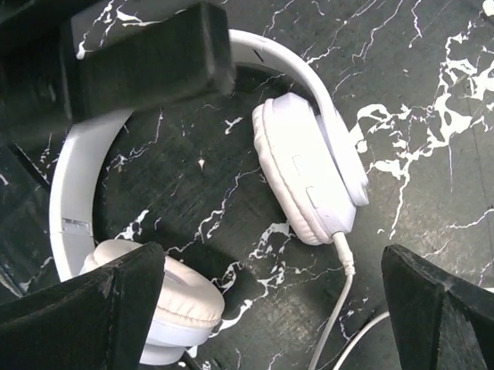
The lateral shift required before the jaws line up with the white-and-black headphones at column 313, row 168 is 0.02 meters to the right.
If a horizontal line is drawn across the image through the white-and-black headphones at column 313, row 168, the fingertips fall below it.
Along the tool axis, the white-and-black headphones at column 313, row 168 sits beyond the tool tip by 0.06 meters.
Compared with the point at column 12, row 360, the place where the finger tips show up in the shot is higher.
